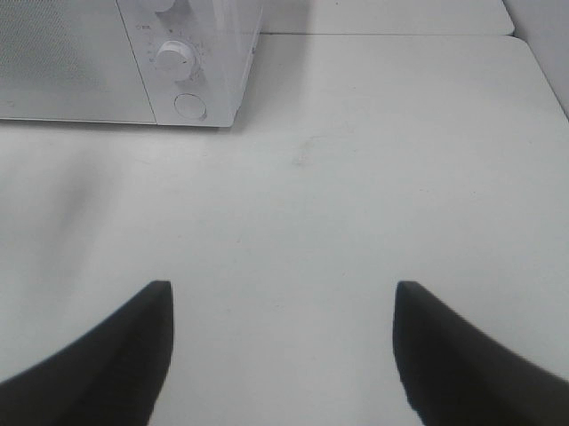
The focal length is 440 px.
How far should the end effector advance along its axis to be level with the round button at x=190, y=106?
[1] 26 cm [2] 41 cm
2
Looking at the image, is the microwave at x=166, y=62 situated on the gripper's left or right?
[1] right [2] left
2
In the approach direction, what's the distance between the fingertips and the microwave at x=166, y=62?
[1] 18 cm [2] 37 cm
2
For the microwave at x=166, y=62, give the up-or-down offset from the gripper's boresight in the wrist image.
[1] 4 cm up [2] 4 cm down
1
To grab the round button at x=190, y=106, do I steer left or right?
[1] right [2] left
2
